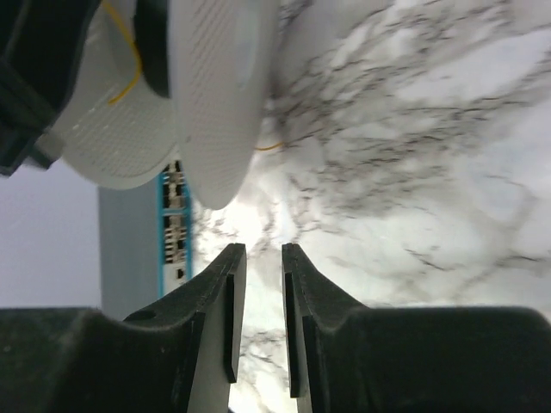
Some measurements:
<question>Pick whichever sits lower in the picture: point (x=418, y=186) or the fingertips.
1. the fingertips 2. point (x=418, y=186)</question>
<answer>1.</answer>
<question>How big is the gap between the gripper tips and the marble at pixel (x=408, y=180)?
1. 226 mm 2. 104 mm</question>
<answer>2.</answer>
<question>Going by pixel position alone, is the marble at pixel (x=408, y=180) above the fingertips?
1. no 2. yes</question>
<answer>2.</answer>
